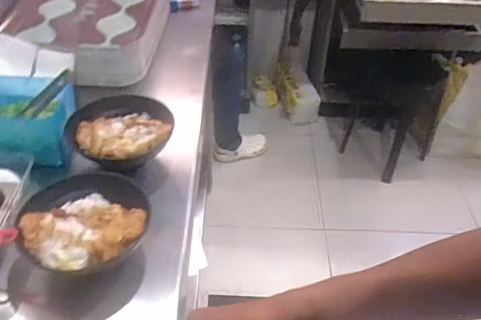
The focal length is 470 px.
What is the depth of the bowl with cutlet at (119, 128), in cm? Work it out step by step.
Edges: (64, 130), (173, 129)
True span ≈ 19.1 cm
Span in the image = √((173 − 64)² + (130 − 129)²) = 109 px
Distance = focal length × true span ÷ span in the image = 470 × 19.1 ÷ 109 = 82.4 cm
